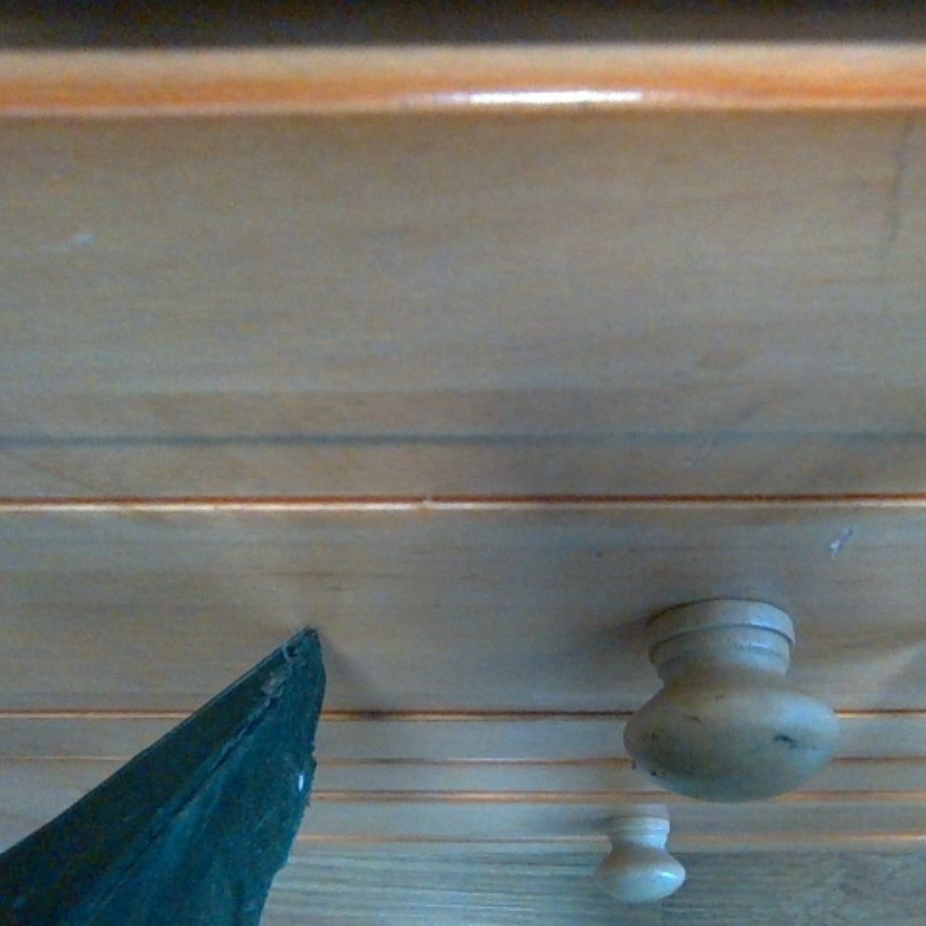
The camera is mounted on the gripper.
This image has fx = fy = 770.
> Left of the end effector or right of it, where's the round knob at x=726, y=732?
Right
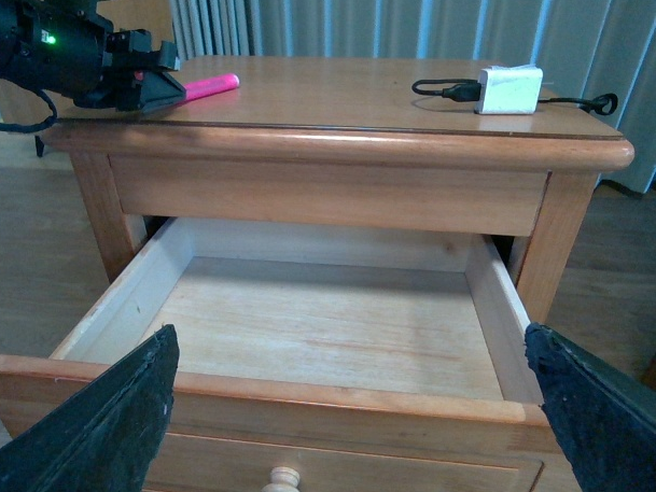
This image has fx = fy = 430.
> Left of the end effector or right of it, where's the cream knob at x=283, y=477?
Left
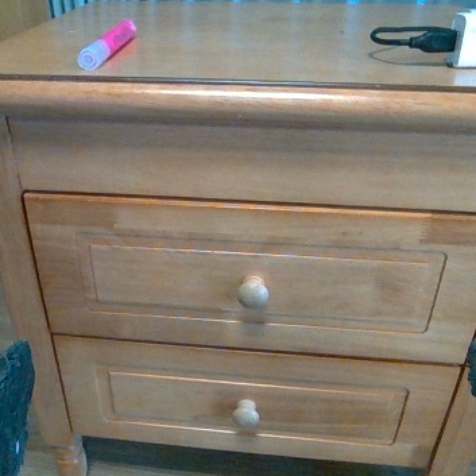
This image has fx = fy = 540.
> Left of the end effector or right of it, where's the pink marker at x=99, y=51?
Left
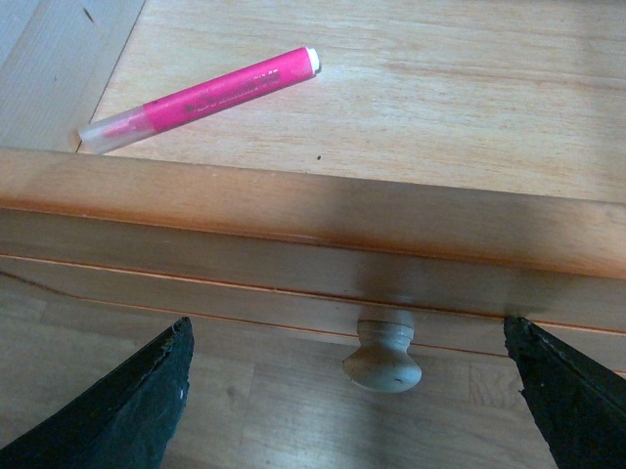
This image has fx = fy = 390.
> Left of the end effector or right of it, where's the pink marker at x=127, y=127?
Left
